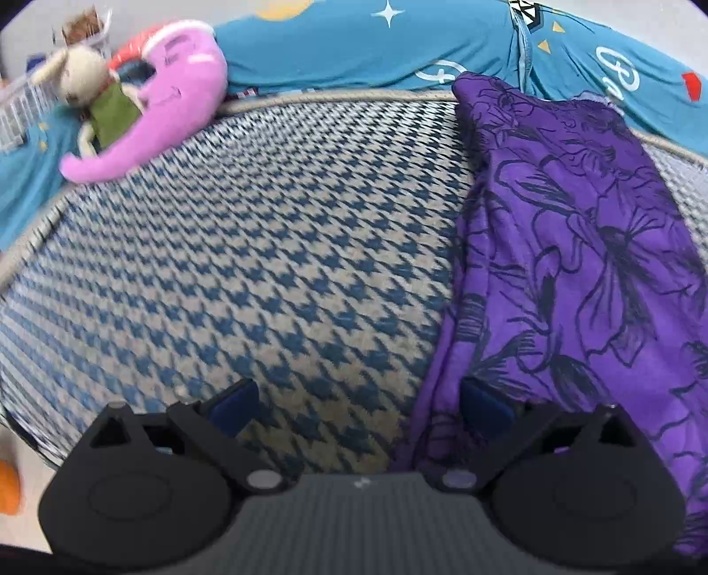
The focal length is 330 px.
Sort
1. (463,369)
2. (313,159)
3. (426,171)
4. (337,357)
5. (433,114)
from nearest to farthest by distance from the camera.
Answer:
1. (463,369)
2. (337,357)
3. (426,171)
4. (313,159)
5. (433,114)

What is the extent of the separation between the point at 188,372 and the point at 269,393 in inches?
2.23

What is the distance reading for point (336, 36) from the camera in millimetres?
387

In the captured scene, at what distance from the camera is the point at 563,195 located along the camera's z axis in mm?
186

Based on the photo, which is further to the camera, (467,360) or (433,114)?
(433,114)

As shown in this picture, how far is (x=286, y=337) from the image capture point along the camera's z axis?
18.6 centimetres

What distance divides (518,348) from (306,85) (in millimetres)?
506

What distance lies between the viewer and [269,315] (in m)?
0.197

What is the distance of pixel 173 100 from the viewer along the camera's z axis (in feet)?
1.083

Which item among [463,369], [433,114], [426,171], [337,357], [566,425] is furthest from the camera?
[433,114]

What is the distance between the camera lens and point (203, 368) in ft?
0.583

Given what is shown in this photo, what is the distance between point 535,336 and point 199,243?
25.8 centimetres

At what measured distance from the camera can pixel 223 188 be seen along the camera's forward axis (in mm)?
309

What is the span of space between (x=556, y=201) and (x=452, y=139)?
17.3 cm

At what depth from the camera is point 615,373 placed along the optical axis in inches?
4.97

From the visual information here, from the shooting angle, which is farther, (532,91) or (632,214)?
(532,91)

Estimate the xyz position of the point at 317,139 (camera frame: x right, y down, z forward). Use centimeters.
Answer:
(-5.1, -19.0, 34.3)

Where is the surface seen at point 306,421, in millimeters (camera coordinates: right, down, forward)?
(-27, 57, 154)

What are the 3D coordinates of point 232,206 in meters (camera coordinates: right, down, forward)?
(-0.121, -0.093, 0.285)

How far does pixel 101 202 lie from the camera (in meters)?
0.299

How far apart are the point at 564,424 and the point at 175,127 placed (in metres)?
0.488

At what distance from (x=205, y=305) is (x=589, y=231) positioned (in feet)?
0.858

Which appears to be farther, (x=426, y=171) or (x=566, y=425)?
(x=426, y=171)
